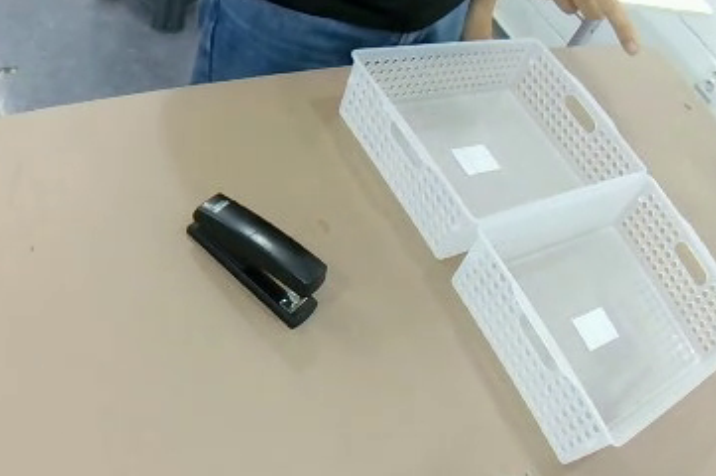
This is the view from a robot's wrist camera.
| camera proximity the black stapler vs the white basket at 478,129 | black stapler |
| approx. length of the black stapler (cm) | 11.7 |
